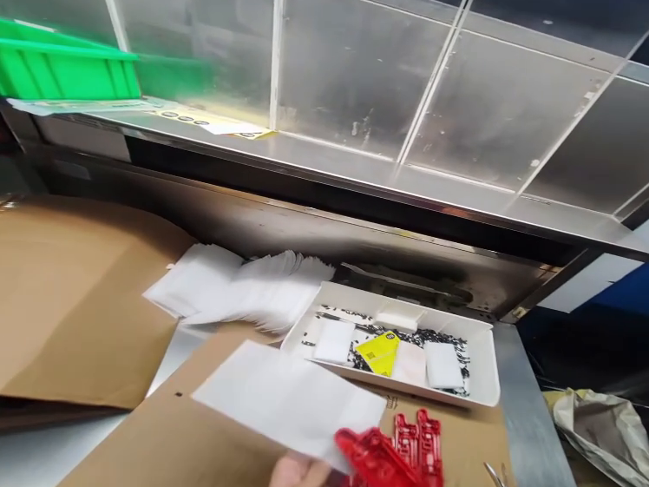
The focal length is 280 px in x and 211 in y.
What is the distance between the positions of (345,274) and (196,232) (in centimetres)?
37.7

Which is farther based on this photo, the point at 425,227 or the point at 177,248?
the point at 177,248

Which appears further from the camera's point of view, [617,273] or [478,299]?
[478,299]

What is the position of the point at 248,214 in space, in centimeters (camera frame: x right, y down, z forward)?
(-15.7, -8.3, 67.6)

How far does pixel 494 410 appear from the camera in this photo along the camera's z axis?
17.78 inches

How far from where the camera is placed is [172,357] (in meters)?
0.55

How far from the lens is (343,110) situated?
433 mm

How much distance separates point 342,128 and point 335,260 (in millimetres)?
366

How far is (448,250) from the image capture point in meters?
0.59

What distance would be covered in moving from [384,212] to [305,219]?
17.3 cm

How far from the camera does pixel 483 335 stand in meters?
0.53

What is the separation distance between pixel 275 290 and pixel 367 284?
0.20m

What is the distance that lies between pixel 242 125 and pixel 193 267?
39.4 cm

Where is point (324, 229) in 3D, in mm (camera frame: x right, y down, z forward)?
(5, -40, 636)

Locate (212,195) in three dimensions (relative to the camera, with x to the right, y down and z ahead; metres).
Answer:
(-0.227, -0.135, 0.673)

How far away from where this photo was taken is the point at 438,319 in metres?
0.57

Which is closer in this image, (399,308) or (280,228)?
(399,308)

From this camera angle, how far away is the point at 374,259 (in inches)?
25.31

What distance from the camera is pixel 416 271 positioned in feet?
2.04

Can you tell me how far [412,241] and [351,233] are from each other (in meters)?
0.14

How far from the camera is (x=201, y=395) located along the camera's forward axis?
12.88 inches
